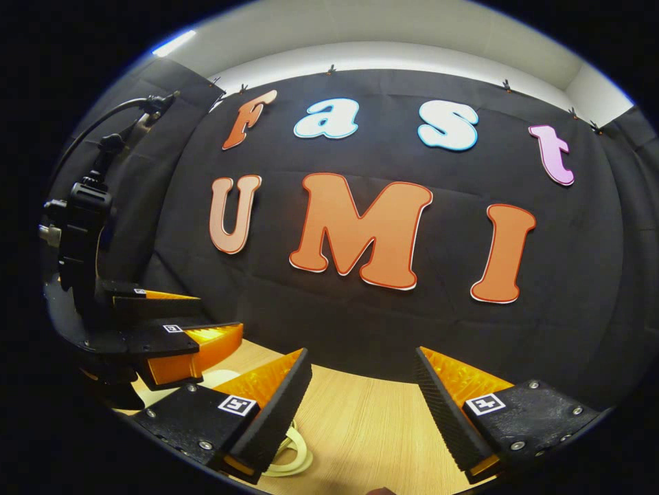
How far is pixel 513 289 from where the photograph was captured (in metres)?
0.43

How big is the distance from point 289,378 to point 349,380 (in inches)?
23.84

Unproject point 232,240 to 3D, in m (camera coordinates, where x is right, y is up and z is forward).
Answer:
(-0.345, 0.028, 0.728)

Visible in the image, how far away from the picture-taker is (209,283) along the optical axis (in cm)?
77.9

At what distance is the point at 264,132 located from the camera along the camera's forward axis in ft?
2.34

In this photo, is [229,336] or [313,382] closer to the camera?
[229,336]

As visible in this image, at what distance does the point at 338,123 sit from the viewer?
0.62 m

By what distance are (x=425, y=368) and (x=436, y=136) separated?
2.158 feet

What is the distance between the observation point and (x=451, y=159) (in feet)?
1.64

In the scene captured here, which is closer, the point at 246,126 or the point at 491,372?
the point at 491,372

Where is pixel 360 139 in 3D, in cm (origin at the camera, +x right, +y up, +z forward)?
(8.2, 36.9, 59.0)

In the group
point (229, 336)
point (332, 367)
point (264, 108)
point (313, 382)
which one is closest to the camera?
point (229, 336)

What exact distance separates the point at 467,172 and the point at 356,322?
0.57m

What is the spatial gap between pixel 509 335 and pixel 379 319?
40.1 centimetres

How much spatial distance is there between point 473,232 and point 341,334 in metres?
0.49

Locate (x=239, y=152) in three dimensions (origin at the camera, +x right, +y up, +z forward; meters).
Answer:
(-0.365, 0.416, 0.746)

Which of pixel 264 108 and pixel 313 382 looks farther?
pixel 264 108

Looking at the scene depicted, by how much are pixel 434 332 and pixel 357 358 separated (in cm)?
24.6

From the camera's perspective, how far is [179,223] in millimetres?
859

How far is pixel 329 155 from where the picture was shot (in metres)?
0.62

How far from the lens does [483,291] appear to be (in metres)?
0.46

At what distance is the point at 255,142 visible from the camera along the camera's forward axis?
0.72 metres

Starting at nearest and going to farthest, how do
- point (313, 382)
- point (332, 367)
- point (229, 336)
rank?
1. point (229, 336)
2. point (313, 382)
3. point (332, 367)
